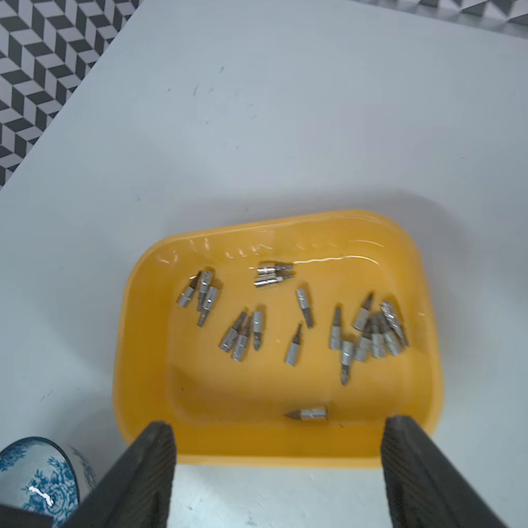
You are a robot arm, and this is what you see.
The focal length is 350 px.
lateral delta fingertips to the blue-and-white bowl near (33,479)
(Unit: m)
Answer: Left: 0.189 m
Along the tool's pointing axis, how far past the tip is the blue-and-white bowl in m?
Answer: 0.117 m
Is the blue-and-white bowl higher or lower than the gripper's aim point in the wrist camera, and by what distance in m?
Answer: Down: 0.232 m
